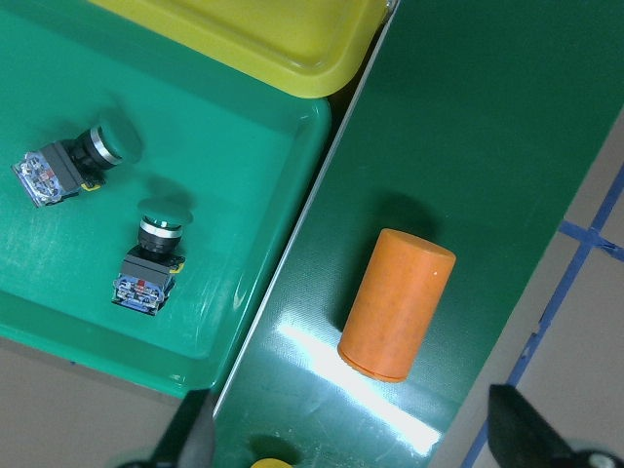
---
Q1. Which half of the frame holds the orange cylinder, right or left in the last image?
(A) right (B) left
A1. (A) right

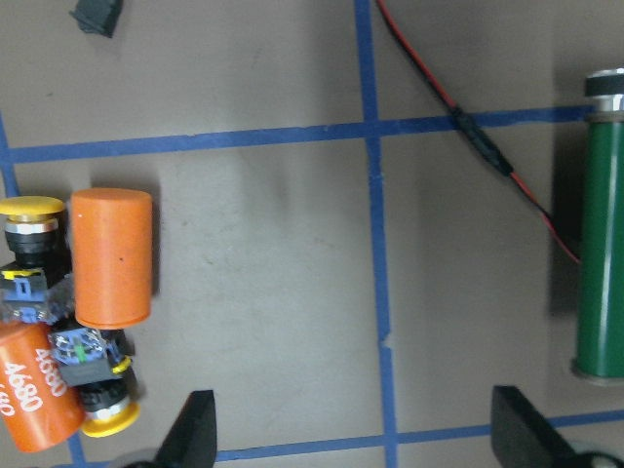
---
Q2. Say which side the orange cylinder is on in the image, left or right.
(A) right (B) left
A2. (B) left

